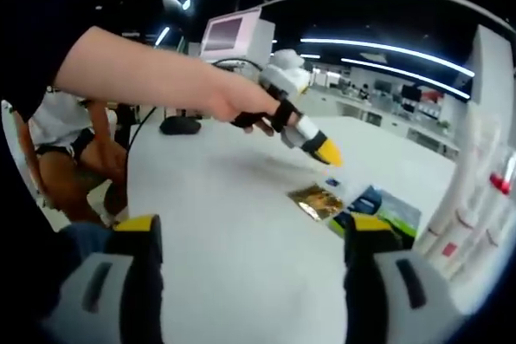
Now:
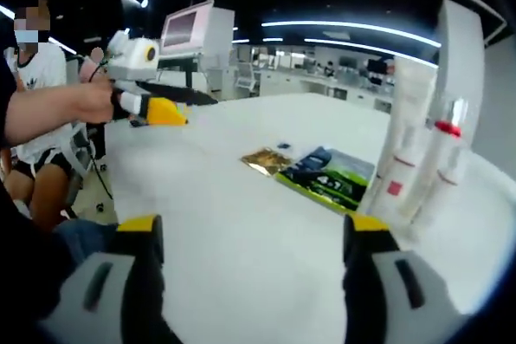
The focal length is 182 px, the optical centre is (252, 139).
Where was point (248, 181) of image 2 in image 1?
[298, 227]
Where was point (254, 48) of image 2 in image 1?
hidden
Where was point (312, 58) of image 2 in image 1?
[348, 78]
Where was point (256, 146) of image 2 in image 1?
[305, 181]
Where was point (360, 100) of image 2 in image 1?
[394, 127]
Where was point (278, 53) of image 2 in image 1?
[314, 70]
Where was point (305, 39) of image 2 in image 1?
[342, 59]
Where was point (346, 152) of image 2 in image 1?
[395, 194]
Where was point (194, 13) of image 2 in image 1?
[239, 19]
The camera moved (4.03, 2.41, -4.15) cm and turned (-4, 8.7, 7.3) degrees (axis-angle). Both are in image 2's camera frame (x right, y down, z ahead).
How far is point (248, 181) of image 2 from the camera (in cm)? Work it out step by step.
Match in image 1: (298, 227)
Lens distortion: too large to triangulate
Depth: about 23.9 cm
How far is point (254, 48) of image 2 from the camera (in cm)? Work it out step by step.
Match in image 1: hidden, so can't triangulate
Depth: about 480.8 cm
